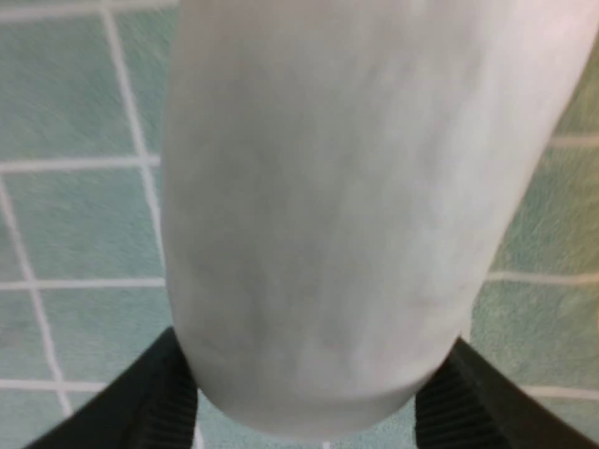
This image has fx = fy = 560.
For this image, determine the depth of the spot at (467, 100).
The spot at (467, 100) sits 0.068m from the camera.

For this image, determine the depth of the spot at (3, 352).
The spot at (3, 352) sits 0.200m from the camera.

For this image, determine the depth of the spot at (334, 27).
The spot at (334, 27) sits 0.066m from the camera.

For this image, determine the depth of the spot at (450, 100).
The spot at (450, 100) sits 0.068m from the camera.

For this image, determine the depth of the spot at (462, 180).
The spot at (462, 180) sits 0.073m from the camera.

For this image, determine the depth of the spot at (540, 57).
The spot at (540, 57) sits 0.068m from the camera.

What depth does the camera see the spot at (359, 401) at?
In this image, the depth of the spot at (359, 401) is roughly 0.090m.

